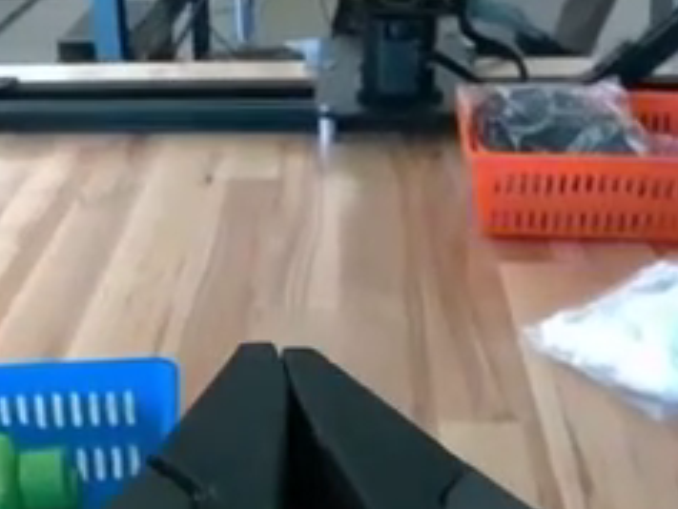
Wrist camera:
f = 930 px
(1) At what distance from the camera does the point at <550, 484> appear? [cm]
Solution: Somewhere near 39 centimeters.
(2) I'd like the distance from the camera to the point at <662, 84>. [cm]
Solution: Approximately 77 centimeters.
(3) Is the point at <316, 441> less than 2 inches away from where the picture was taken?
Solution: Nope
